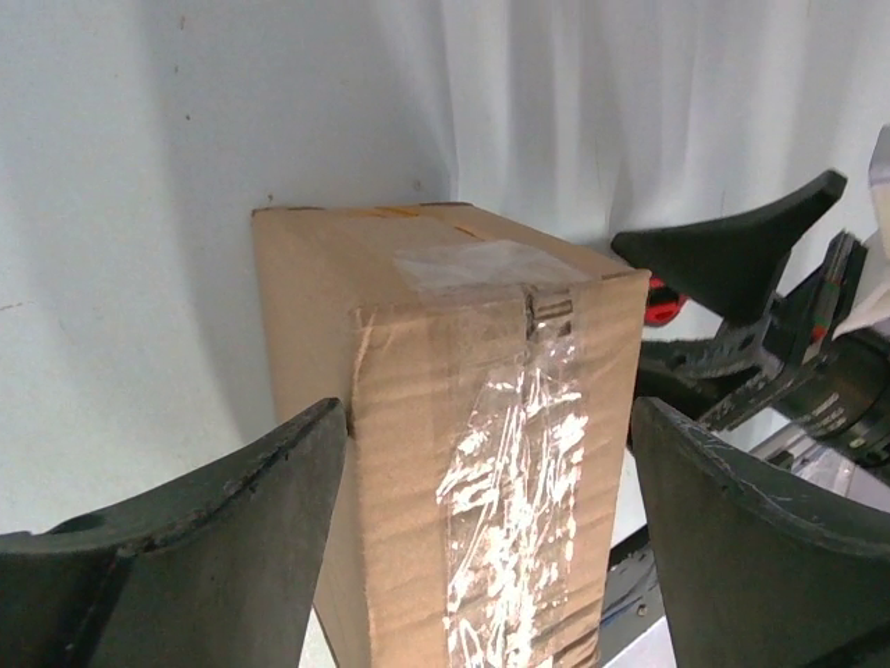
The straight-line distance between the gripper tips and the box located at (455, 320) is 2.3 cm.
